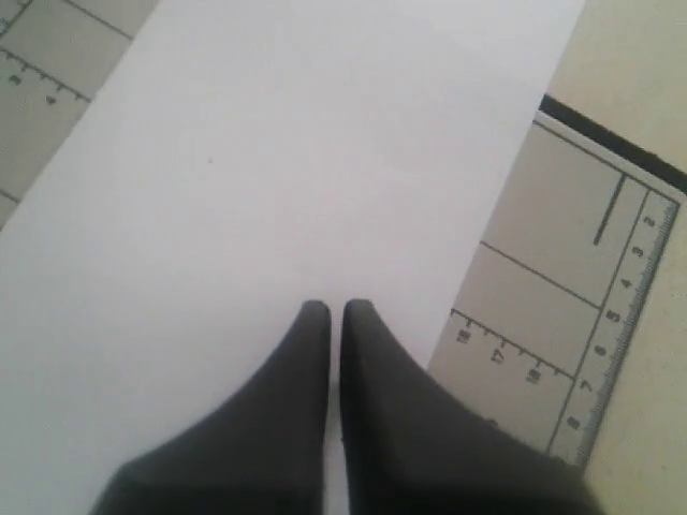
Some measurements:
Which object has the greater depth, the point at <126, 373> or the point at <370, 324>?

the point at <126, 373>

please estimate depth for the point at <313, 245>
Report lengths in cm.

14.7 cm

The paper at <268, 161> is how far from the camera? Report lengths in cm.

15.2 cm

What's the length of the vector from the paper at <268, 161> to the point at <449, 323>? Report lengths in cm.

6.9 cm

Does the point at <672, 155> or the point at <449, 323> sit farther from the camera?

the point at <672, 155>

